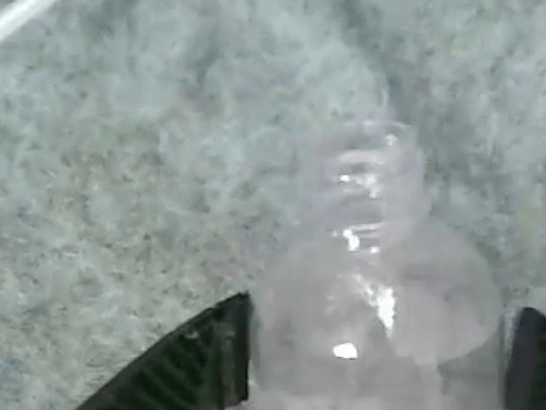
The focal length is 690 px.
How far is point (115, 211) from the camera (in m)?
0.128
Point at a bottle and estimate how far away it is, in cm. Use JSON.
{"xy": [378, 331], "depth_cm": 12.2}
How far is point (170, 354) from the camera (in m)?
0.115
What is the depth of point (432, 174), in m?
0.125
